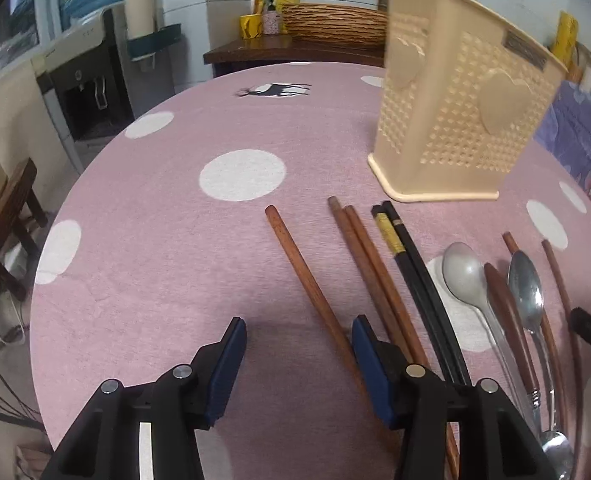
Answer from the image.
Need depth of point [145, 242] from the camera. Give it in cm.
Maybe 15.8 centimetres.

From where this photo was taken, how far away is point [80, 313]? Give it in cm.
Close to 12.2 centimetres.

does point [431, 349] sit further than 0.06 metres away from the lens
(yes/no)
Yes.

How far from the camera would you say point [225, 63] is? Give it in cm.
67.0 centimetres from the camera.

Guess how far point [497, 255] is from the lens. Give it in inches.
Depth: 6.0 inches.

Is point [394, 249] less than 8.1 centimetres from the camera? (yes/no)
No.

